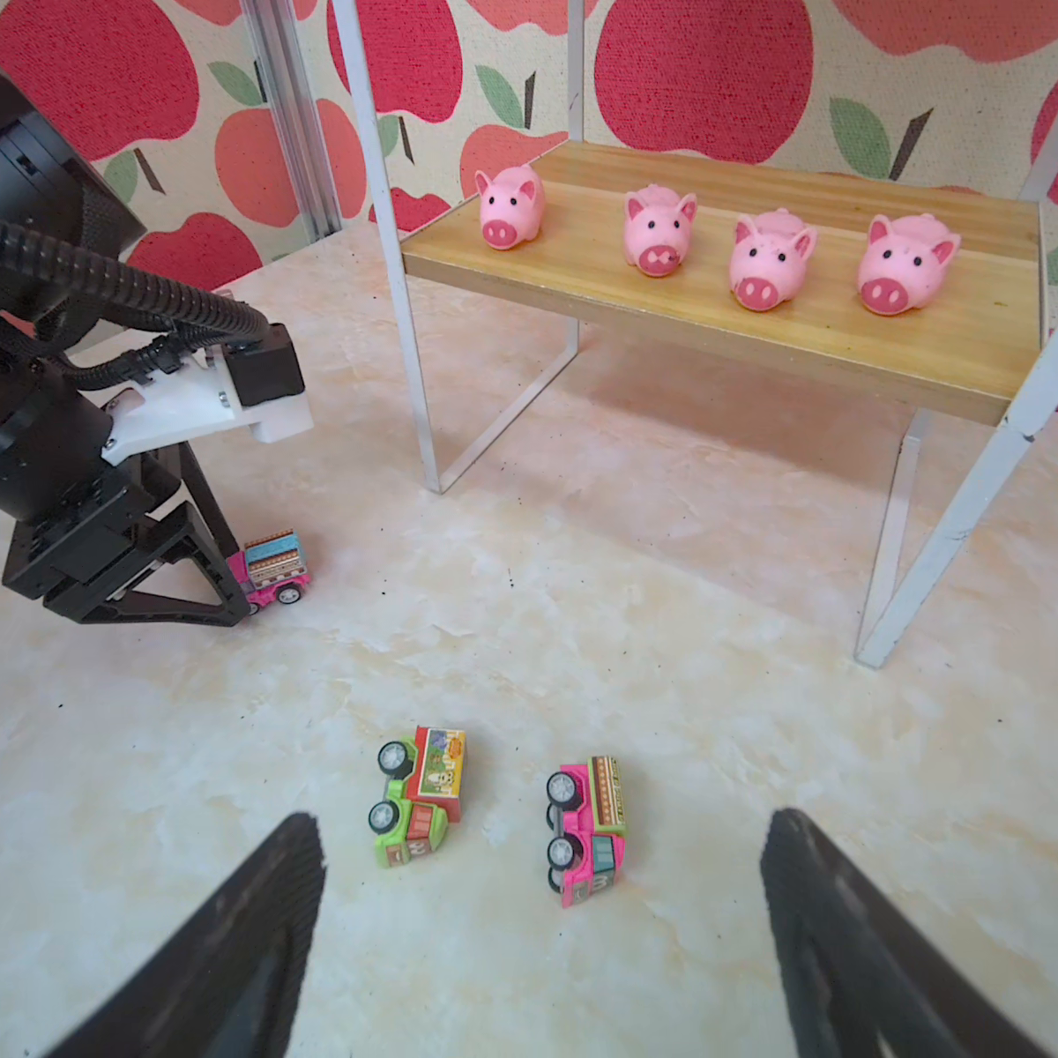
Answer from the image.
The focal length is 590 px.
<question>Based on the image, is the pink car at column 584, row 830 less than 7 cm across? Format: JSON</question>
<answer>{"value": true}</answer>
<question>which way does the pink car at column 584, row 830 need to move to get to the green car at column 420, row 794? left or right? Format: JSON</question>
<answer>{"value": "left"}</answer>
